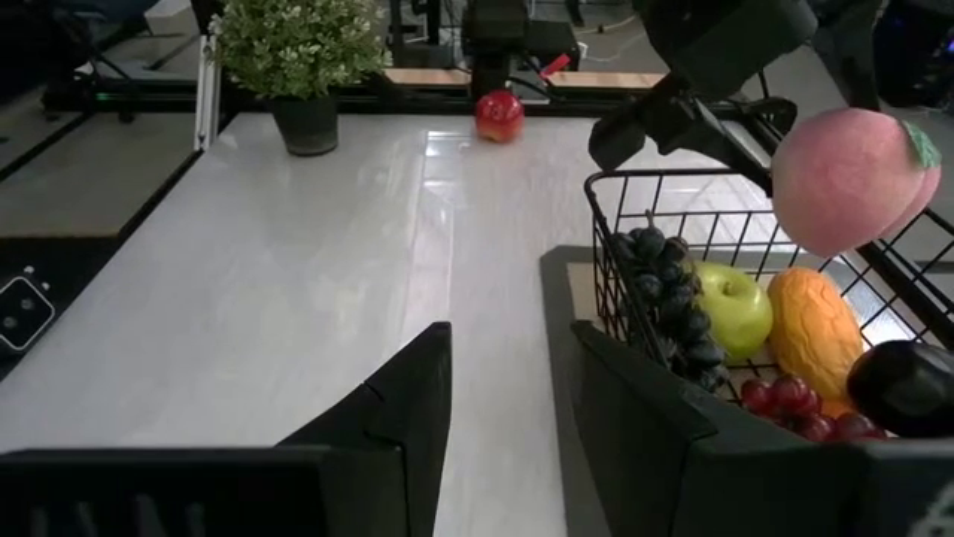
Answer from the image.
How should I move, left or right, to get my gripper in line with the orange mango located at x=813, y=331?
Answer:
right
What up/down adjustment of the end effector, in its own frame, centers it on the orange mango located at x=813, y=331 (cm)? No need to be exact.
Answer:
10 down
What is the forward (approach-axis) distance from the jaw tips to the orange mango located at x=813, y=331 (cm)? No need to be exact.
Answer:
19
